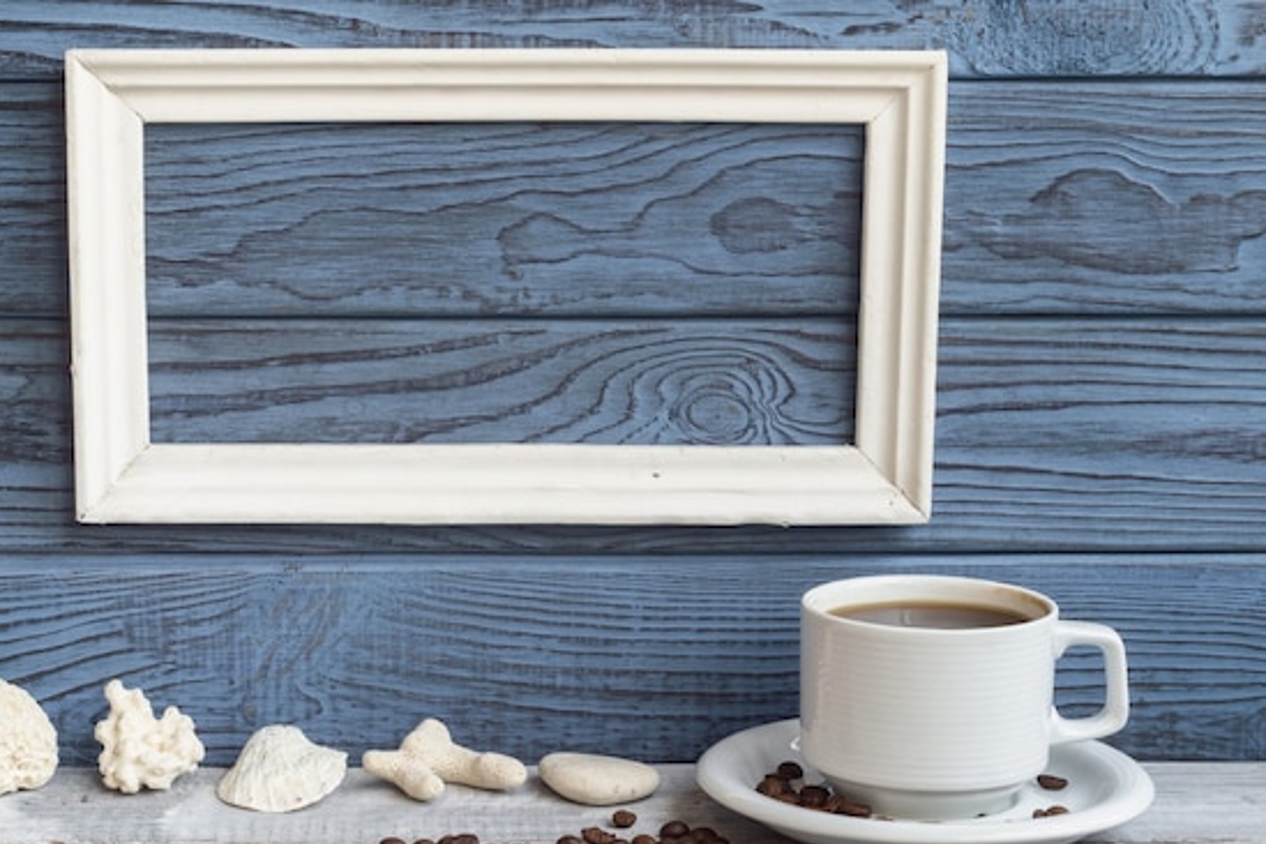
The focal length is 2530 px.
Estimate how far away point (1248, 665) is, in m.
0.968
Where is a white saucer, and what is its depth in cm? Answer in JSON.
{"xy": [932, 840], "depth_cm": 81.6}
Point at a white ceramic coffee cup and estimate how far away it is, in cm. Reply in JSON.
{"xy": [939, 692], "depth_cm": 82.9}
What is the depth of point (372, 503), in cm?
93.9
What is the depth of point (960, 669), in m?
0.829
